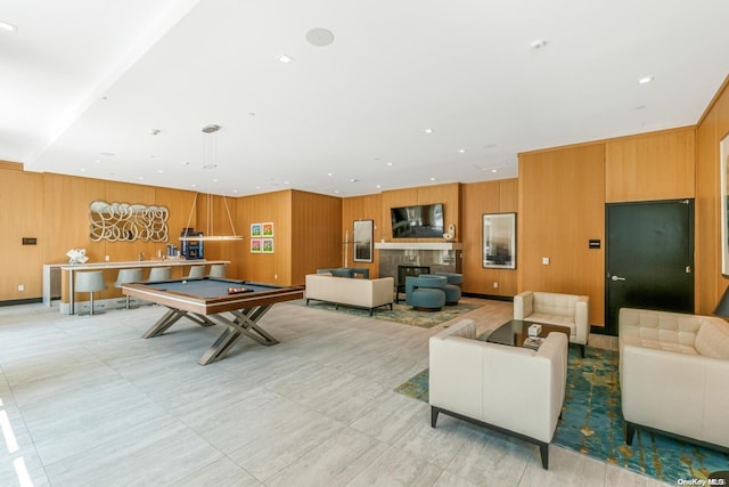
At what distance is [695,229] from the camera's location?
15.2 feet

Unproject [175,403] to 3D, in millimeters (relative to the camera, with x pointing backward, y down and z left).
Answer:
(-3109, 1523, 1801)

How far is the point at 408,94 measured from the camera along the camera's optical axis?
3.85 meters

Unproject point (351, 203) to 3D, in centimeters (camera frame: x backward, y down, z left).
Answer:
(-1215, -149, 49)

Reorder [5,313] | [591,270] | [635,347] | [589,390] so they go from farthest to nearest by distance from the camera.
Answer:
[5,313] → [591,270] → [589,390] → [635,347]

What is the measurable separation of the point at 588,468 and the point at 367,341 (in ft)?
10.4

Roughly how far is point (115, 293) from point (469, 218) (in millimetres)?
9625

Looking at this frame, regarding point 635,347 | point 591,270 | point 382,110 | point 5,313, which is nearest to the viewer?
point 635,347

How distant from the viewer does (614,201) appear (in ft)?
17.2

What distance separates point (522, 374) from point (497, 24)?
8.81 ft

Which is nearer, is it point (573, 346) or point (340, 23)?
point (340, 23)

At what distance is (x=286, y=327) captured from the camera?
5809 mm

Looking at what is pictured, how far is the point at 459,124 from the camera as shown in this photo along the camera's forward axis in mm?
4859

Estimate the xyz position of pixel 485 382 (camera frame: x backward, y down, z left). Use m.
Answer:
(-2.42, 1.03, -0.90)

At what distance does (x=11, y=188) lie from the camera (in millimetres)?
7664

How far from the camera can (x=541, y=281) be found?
5973 millimetres

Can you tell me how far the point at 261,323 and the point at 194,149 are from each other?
11.5ft

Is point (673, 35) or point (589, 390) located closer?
point (673, 35)

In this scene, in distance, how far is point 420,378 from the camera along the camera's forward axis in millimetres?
3678

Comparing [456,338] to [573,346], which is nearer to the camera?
[456,338]

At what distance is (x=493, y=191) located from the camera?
8969mm

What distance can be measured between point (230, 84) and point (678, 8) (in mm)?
4000

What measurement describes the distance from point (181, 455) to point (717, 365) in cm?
368
